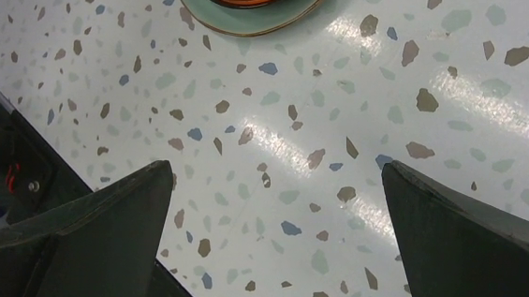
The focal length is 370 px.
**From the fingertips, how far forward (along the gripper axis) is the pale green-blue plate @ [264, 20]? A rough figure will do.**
It's 0.19 meters.

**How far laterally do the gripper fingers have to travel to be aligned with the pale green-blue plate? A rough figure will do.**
I'd say 0.01 meters left.

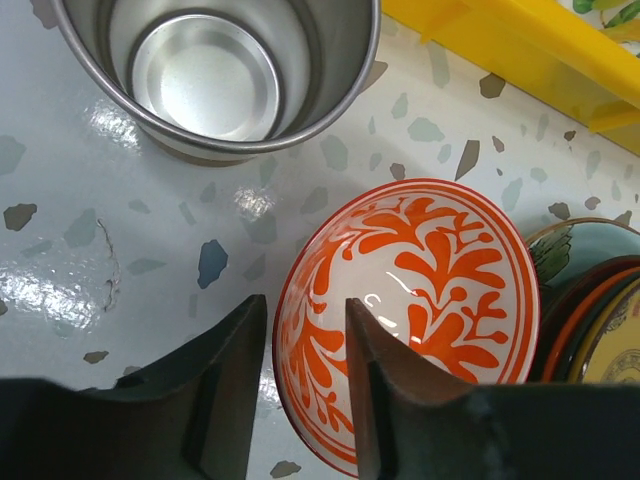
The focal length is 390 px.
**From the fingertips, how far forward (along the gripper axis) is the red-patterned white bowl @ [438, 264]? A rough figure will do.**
It's 0.04 meters.

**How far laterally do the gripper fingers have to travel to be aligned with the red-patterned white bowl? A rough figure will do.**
I'd say 0.06 meters right.

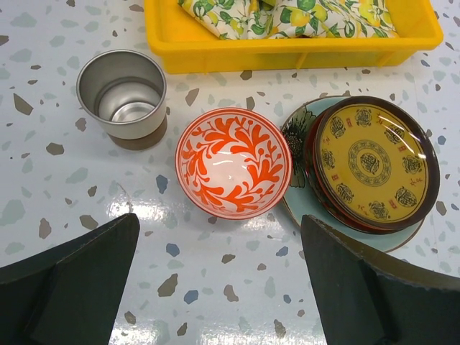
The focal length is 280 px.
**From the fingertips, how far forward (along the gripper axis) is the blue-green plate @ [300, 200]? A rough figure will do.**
It's 0.11 meters.

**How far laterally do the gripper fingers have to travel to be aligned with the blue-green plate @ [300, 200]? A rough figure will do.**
I'd say 0.08 meters right.

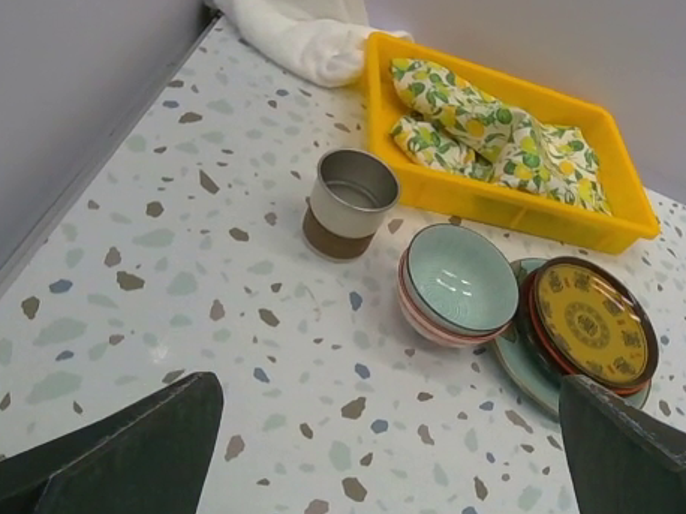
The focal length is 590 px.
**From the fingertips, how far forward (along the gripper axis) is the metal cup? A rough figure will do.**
It's 0.30 meters.

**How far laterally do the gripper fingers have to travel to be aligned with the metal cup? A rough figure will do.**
I'd say 0.06 meters left.

